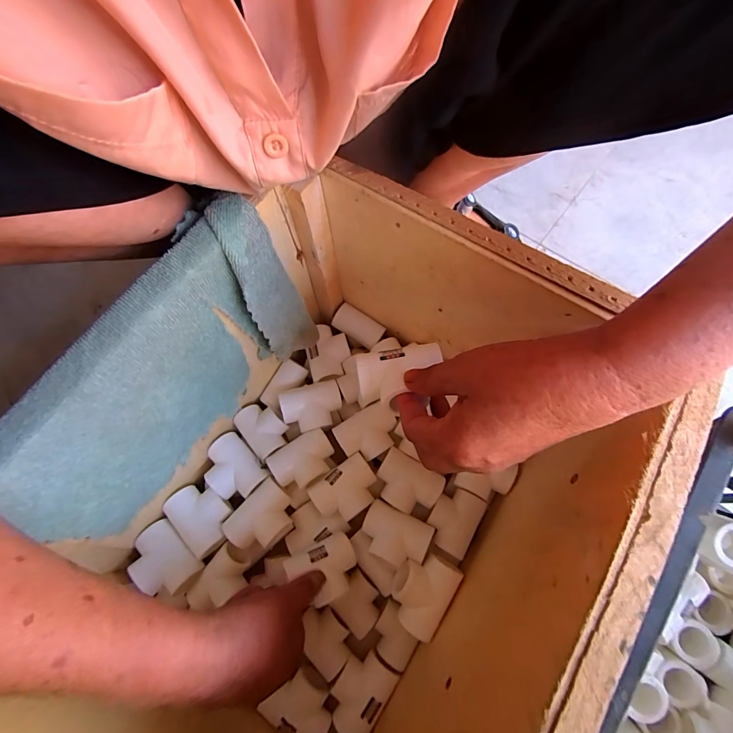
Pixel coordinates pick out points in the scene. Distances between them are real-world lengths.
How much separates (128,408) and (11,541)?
0.088 m

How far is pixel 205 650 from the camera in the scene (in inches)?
8.25

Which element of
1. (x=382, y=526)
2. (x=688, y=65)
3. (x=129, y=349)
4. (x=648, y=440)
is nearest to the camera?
(x=688, y=65)

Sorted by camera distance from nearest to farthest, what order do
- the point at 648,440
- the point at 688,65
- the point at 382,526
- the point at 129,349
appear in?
1. the point at 688,65
2. the point at 648,440
3. the point at 129,349
4. the point at 382,526

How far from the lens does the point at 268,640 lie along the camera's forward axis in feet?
0.801

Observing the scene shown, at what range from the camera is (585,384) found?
6.04 inches

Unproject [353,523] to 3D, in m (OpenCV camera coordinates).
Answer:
(-0.014, 0.163, 0.379)

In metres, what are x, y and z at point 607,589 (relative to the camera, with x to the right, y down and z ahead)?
(0.109, 0.101, 0.165)

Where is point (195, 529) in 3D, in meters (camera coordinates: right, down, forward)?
(-0.165, 0.157, 0.353)

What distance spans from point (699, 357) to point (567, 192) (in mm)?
532

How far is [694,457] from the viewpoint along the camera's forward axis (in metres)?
0.182

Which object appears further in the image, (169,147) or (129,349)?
(129,349)

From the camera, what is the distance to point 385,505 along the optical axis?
1.171 ft

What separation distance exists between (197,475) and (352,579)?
7.47 inches

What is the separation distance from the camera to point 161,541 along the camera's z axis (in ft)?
1.144

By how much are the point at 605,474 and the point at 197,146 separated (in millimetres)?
275

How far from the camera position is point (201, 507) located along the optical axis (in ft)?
1.180

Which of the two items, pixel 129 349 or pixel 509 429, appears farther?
pixel 129 349

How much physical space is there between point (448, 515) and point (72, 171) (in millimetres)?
379

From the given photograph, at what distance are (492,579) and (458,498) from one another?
0.276 feet

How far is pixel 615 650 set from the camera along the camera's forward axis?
0.512 ft

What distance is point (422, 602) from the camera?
1.060 ft
